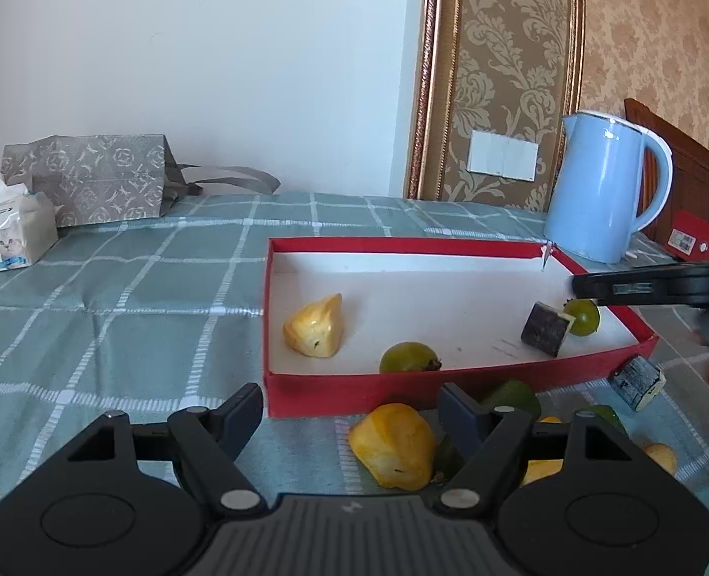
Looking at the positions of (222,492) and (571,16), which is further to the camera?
(571,16)

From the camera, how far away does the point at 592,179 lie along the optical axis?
0.483 metres

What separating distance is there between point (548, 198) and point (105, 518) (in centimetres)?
95.2

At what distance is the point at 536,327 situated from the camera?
0.270 meters

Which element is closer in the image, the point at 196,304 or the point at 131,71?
the point at 196,304

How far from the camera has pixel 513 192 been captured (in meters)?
0.783

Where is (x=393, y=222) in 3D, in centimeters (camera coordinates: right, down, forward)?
(5.5, -9.5, 53.2)

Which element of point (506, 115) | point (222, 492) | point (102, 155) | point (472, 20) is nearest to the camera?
point (222, 492)

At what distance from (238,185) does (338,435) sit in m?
0.511

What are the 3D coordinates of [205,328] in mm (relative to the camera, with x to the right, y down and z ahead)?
(-112, 30, 265)

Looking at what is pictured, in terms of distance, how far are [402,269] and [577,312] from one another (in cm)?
17.6

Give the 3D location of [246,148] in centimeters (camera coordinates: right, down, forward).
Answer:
(-22.7, -29.8, 73.5)

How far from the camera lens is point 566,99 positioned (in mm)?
694

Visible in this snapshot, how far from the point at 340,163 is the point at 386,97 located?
0.178m

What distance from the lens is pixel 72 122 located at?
612 mm

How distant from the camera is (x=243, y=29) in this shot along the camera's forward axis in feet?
2.018

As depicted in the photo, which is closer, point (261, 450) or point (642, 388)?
point (261, 450)

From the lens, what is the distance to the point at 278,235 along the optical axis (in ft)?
1.469

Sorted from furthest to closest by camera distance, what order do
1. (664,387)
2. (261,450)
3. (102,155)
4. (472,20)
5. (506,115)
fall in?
(506,115)
(472,20)
(102,155)
(664,387)
(261,450)

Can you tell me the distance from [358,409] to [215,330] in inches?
5.06

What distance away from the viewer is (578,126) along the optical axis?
482 millimetres

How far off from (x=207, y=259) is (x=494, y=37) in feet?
2.335

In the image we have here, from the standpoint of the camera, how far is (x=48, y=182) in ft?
1.265
